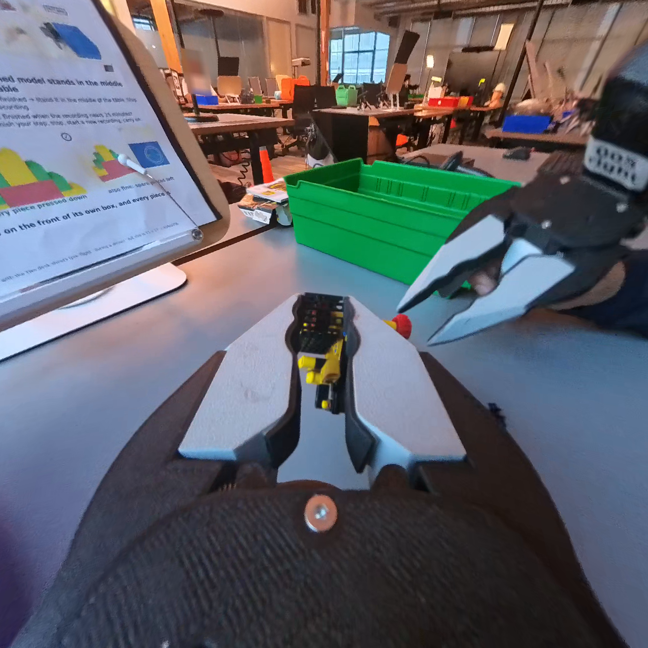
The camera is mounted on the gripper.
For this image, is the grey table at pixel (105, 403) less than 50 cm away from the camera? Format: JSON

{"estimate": true}

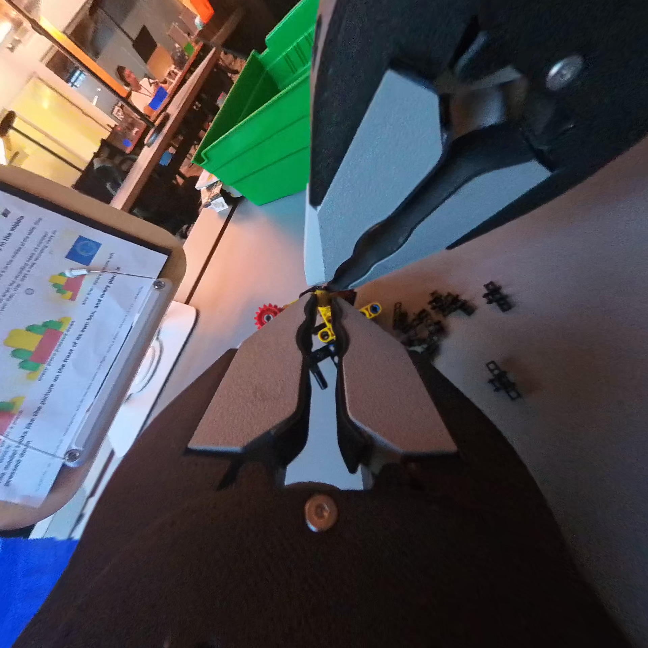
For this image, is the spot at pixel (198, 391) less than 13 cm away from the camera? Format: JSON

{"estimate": true}

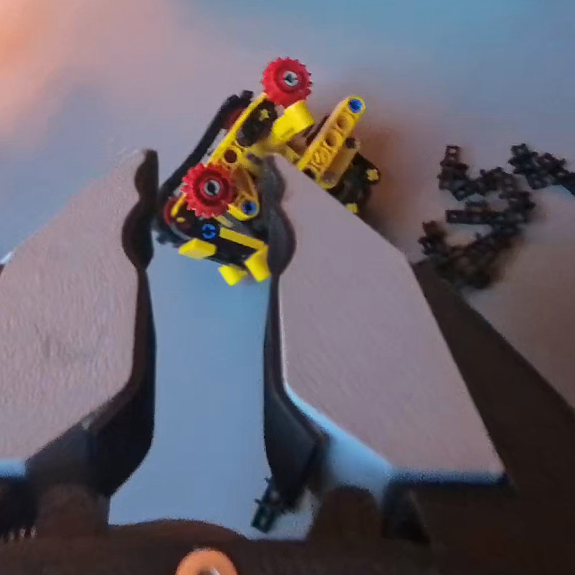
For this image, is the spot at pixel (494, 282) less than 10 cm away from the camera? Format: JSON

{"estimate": false}

